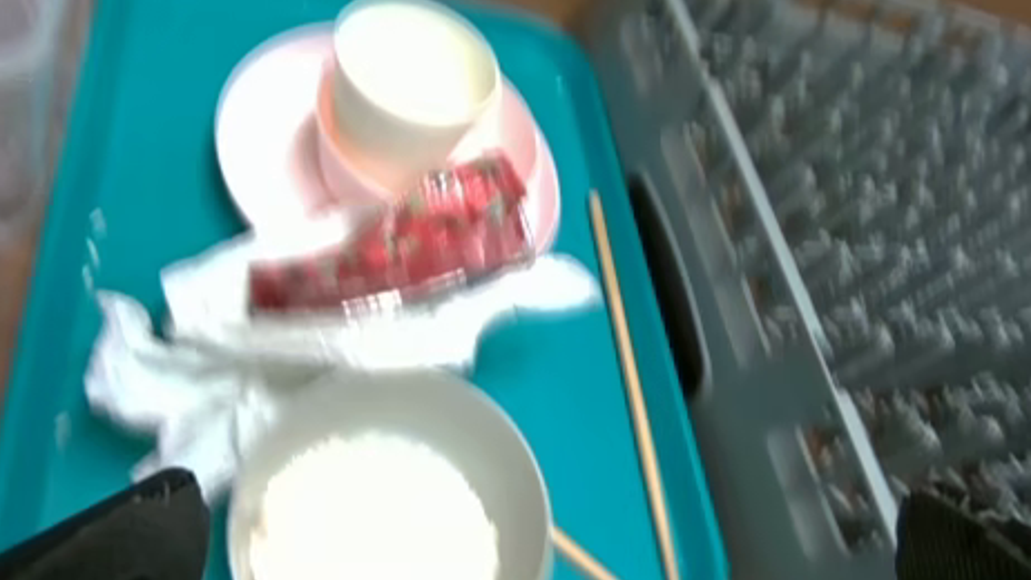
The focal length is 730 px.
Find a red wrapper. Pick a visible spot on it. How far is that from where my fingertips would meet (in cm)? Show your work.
Where the fingertips would meet: at (548, 509), depth: about 9.5 cm
Red wrapper: at (447, 237), depth: about 32.0 cm
Ahead = object depth - fingertip depth = 32.0 - 9.5 = 22.5 cm
Right of the fingertips: about -4.7 cm
Down from the fingertips: about -4.0 cm
Straight-line distance = sqrt(ahead^2 + right^2 + down^2) = sqrt(22.5^2 + (-4.7)^2 + (-4.0)^2) = 23.3 cm
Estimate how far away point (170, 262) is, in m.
0.327
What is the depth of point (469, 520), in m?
0.311
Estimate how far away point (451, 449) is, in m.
0.322
